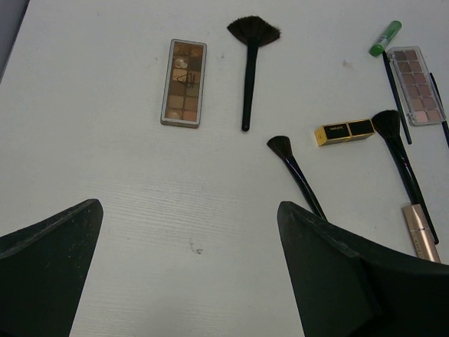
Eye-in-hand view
- Which way, rightward or leftward in the camera's view, must the fan brush at (386, 120) be slid to knock into the black fan-shaped bristle brush at (252, 31)?
[A] rightward
[B] leftward
- B
- Would the fan brush at (386, 120) appear on the left or right if this photo were shown mirrored?
[A] right
[B] left
- B
